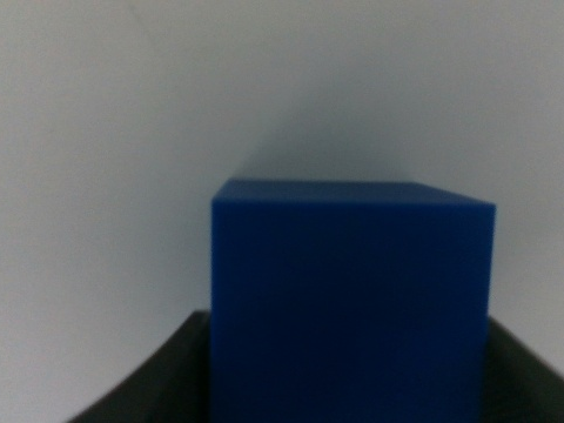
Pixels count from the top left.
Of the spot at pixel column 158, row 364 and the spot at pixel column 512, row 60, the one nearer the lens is the spot at pixel column 158, row 364.
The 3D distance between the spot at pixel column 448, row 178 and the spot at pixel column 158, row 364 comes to 9.1 cm.
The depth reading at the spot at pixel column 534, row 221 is 14.6 cm.
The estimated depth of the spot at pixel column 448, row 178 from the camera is 14.3 cm.
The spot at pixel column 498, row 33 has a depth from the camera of 14.0 cm.
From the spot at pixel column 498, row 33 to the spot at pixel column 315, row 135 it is 5.6 cm.
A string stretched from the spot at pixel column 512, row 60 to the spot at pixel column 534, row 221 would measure 4.4 cm.
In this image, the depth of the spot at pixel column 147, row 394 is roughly 8.3 cm.
